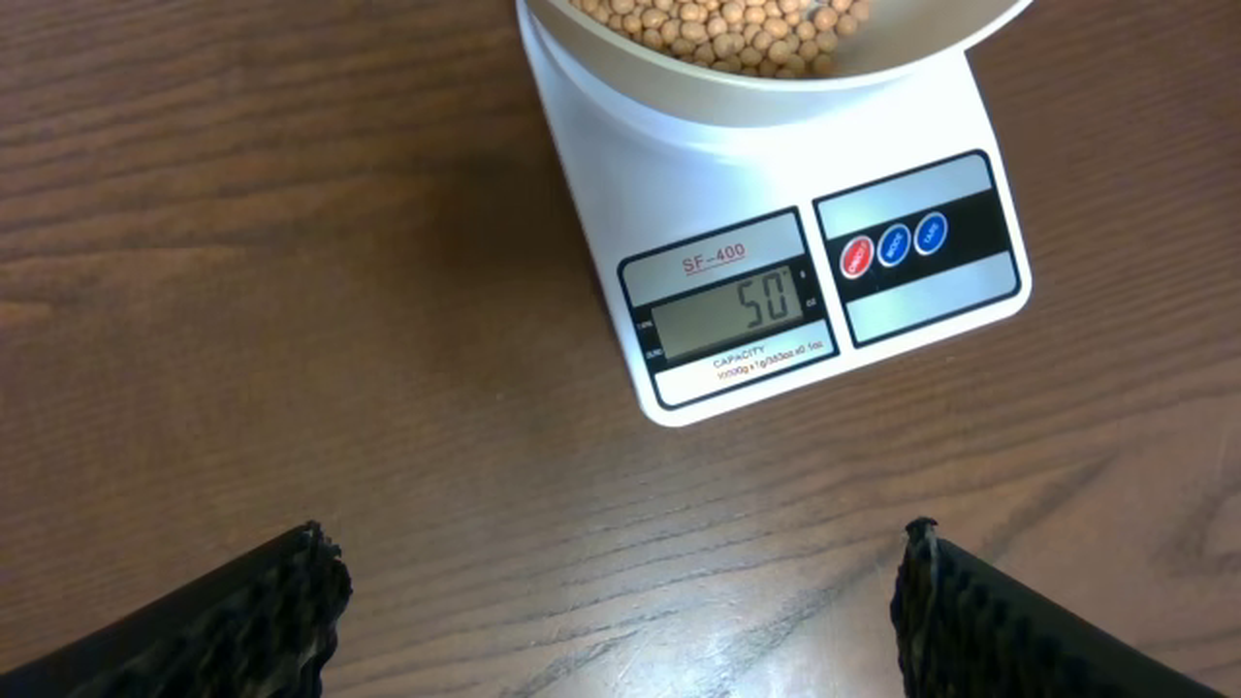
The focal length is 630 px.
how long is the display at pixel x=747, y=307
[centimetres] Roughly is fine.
5 centimetres
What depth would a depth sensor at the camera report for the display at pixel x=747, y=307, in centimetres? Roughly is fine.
22 centimetres
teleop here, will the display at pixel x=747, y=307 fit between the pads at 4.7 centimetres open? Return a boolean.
true
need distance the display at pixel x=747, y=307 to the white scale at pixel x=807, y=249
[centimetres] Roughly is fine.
3 centimetres
